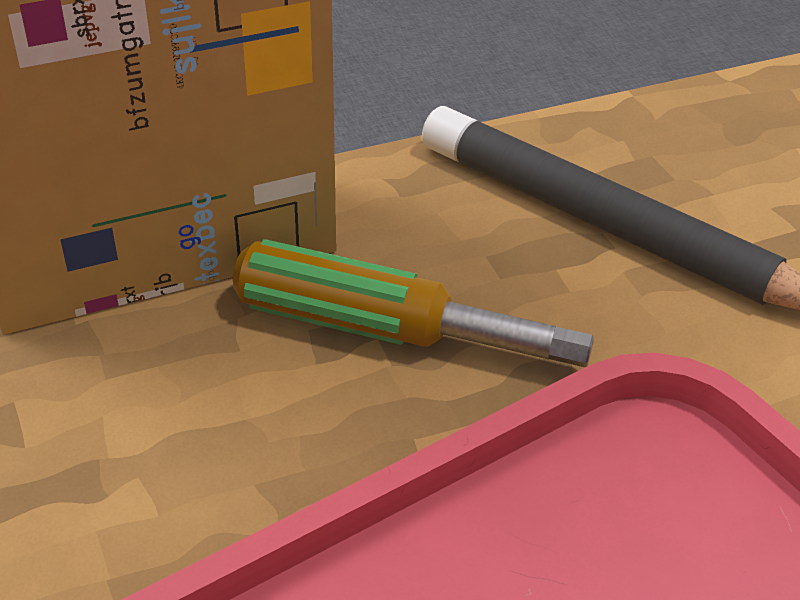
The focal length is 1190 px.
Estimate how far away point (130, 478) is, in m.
0.283
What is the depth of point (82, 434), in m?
0.293
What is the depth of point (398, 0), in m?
2.026
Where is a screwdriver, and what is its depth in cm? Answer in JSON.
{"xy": [386, 303], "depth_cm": 30.7}
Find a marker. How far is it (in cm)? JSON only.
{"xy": [615, 209], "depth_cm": 34.4}
